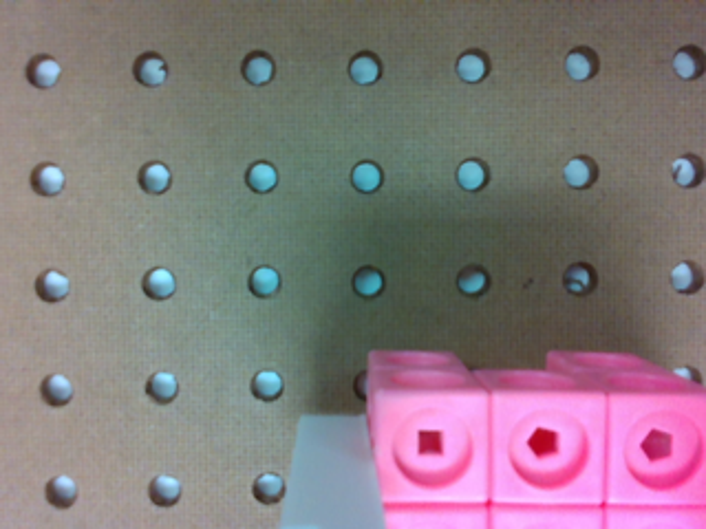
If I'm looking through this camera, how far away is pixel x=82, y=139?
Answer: About 16 cm from the camera.
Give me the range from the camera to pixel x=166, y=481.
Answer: About 17 cm.
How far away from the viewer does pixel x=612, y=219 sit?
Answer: I'd say 16 cm.
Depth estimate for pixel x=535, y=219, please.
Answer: Around 16 cm.
